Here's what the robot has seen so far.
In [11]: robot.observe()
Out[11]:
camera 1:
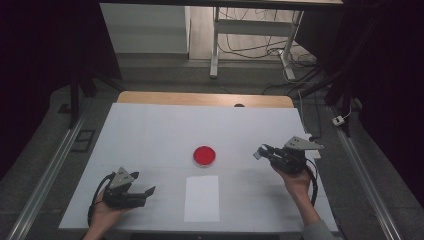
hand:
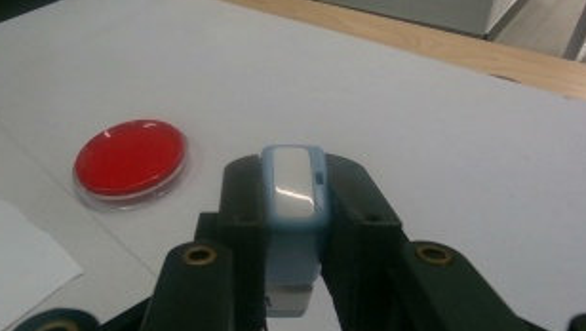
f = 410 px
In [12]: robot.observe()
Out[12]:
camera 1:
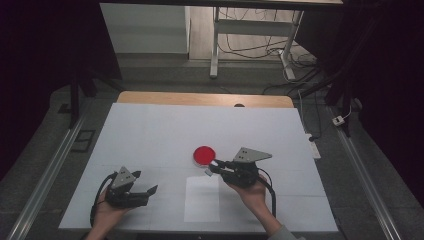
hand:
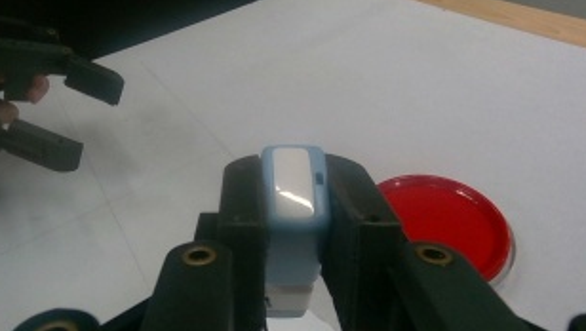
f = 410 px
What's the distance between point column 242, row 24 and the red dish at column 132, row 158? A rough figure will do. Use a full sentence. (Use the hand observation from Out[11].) As the crow flies, point column 242, row 24 to the red dish at column 132, row 158 is 10 inches.
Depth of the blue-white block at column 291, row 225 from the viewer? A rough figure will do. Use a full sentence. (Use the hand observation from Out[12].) By my estimate, the blue-white block at column 291, row 225 is 3 inches from the camera.
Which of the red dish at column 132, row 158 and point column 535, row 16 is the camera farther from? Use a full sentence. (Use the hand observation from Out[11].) For the red dish at column 132, row 158 versus point column 535, row 16, the deeper object is point column 535, row 16.
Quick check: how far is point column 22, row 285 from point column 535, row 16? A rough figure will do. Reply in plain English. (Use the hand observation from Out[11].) Straight-line distance, point column 22, row 285 to point column 535, row 16: 82 inches.
